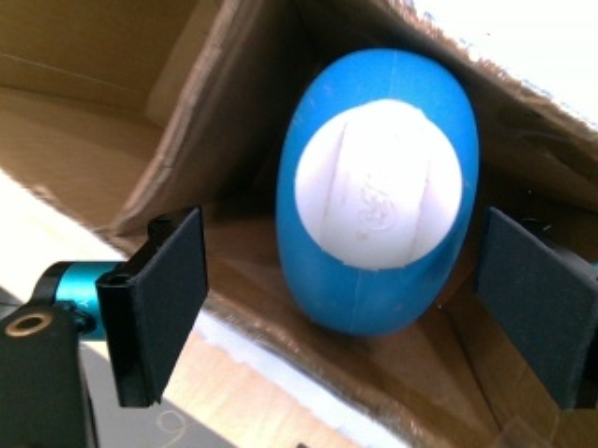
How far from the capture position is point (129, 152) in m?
0.181

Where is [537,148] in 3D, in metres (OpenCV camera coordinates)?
(0.080, -0.025, 0.134)

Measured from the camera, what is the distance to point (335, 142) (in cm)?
8.8

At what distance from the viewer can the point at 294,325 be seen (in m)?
0.134

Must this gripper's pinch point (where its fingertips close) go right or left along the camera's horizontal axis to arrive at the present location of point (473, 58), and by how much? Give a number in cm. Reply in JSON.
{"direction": "right", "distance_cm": 3.2}

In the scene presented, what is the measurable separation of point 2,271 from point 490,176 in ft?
1.221

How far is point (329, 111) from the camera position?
10.2 centimetres

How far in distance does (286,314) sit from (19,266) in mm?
288

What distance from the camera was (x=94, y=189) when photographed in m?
0.131

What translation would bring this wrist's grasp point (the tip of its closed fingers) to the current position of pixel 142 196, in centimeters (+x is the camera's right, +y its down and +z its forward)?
(-5.9, -1.4, 0.8)

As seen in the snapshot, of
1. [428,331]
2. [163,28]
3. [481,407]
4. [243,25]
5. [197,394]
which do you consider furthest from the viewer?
[197,394]

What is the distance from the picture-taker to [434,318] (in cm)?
22.9

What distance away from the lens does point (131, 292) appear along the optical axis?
0.066 metres

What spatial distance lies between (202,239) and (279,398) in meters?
0.247

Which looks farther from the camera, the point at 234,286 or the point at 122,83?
the point at 122,83

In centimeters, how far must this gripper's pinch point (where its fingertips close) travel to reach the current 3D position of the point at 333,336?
4.5

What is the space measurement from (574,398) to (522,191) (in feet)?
0.647

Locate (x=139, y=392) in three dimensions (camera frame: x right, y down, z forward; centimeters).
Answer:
(-2.8, 3.0, 7.1)

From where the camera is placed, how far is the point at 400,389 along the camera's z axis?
0.135 m

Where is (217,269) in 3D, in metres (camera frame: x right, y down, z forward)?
(-0.028, 0.016, 0.142)

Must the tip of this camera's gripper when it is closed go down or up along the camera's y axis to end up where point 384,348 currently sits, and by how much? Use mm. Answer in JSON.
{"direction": "down", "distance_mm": 42}

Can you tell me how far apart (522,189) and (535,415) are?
139mm

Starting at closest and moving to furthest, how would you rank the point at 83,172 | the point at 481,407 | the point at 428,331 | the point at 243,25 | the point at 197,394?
the point at 243,25 → the point at 83,172 → the point at 481,407 → the point at 428,331 → the point at 197,394

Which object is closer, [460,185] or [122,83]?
[460,185]

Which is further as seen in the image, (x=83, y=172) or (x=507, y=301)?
(x=83, y=172)

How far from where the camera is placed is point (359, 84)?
0.100 metres

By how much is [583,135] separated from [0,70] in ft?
0.676
